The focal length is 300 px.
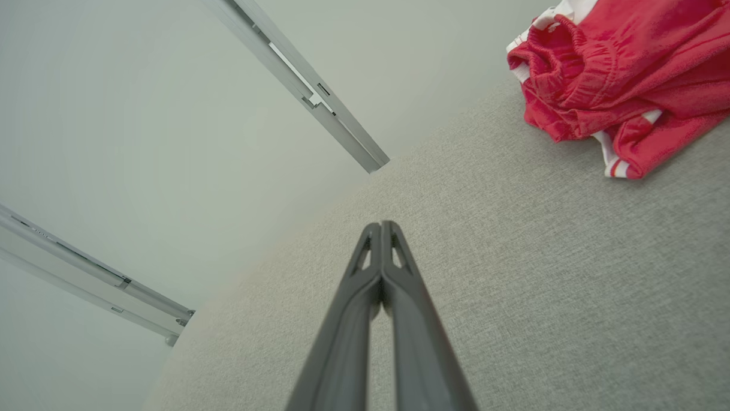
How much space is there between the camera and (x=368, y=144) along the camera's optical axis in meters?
0.776

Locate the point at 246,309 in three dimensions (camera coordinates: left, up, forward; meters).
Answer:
(0.185, -0.163, 0.461)

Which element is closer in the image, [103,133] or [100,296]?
[103,133]

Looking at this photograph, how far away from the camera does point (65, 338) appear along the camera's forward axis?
3.463 ft

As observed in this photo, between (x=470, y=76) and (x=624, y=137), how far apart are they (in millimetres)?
538

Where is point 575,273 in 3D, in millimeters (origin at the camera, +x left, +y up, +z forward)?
(-131, -42, 179)

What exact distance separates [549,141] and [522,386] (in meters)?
0.204

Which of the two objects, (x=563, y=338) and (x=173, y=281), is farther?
(x=173, y=281)

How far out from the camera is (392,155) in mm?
785

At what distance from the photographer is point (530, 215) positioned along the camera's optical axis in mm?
226

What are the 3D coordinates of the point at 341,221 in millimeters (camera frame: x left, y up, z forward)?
(34, -23, 438)

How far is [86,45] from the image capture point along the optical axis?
0.653 meters

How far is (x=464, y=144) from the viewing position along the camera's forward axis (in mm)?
352

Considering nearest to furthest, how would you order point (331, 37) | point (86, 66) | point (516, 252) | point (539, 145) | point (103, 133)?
point (516, 252), point (539, 145), point (331, 37), point (86, 66), point (103, 133)

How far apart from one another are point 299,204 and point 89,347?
1.018 m

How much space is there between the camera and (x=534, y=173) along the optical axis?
0.814ft

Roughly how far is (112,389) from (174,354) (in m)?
0.863

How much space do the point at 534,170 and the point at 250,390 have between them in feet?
1.199

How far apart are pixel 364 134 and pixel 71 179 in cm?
89.4

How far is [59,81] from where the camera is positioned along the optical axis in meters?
0.702

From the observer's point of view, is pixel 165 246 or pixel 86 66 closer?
pixel 86 66

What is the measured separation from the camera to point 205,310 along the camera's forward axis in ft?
2.039

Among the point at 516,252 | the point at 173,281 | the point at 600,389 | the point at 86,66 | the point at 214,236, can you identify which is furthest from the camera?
the point at 173,281
